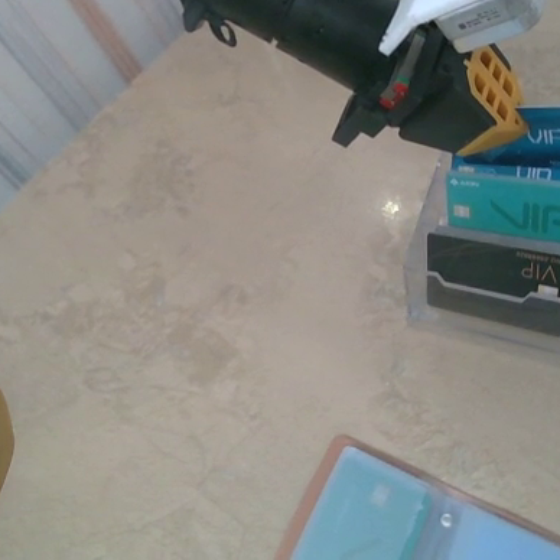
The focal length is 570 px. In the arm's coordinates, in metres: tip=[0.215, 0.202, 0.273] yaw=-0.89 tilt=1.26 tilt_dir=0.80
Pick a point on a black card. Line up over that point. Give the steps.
Black card: at (518, 272)
Going straight down, the gripper lands: below the image
Error right in the image ≈ 0.061 m
Error up in the image ≈ 0.171 m
Image right, in the arm's axes = (cos(yaw), sin(yaw)) = (cos(-0.89), sin(-0.89)) = (0.629, -0.777)
Image up, in the arm's axes = (-sin(yaw), cos(yaw)) = (0.777, 0.629)
Move = error right * image right + error up * image up = 0.061 * (0.629, -0.777) + 0.171 * (0.777, 0.629) = (0.171, 0.060) m
Target = tip + move = (0.215, 0.202) + (0.171, 0.060) = (0.386, 0.262) m
Length of the move = sqrt(0.171^2 + 0.060^2) = 0.181 m
Lined up before moving (within 0.02 m)? 0.181 >= 0.02, so no
